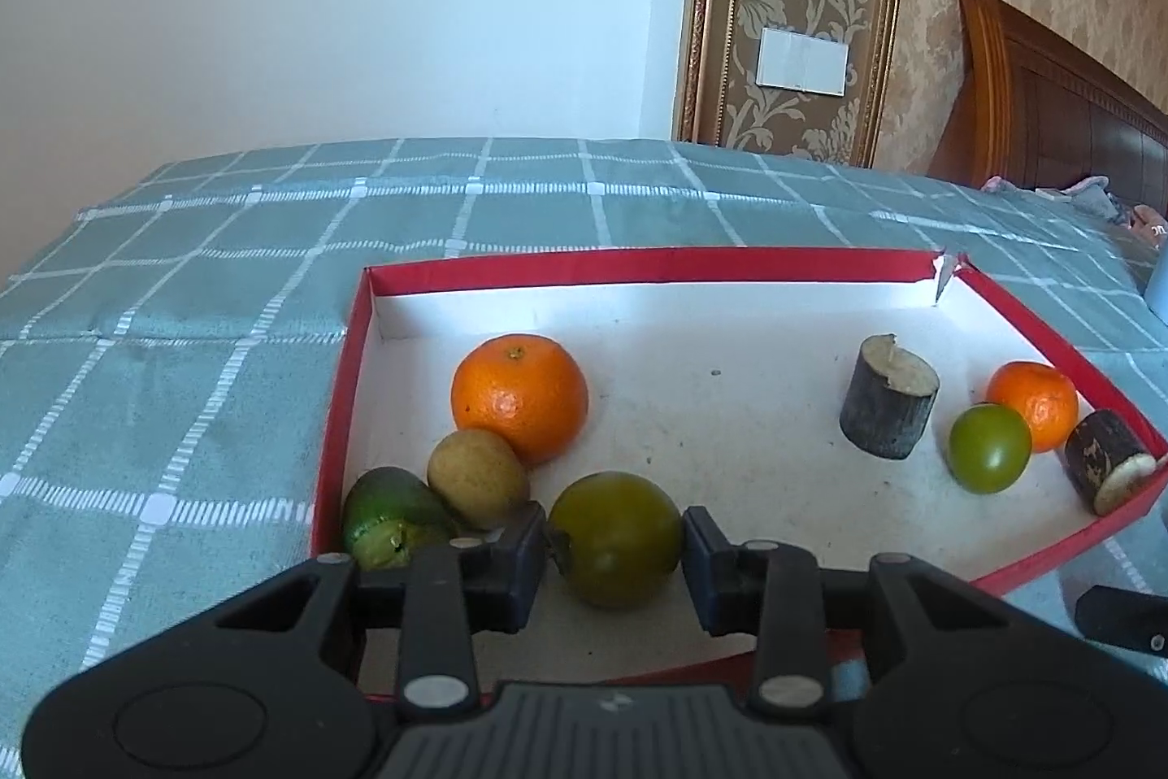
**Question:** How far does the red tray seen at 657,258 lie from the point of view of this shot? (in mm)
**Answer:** About 272 millimetres from the camera.

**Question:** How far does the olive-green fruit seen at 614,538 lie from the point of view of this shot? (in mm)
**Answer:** About 132 millimetres from the camera.

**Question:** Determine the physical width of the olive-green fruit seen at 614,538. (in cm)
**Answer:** Approximately 3.0 centimetres.

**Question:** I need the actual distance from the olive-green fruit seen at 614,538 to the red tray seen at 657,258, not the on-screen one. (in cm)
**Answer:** I'd say 16.7 centimetres.

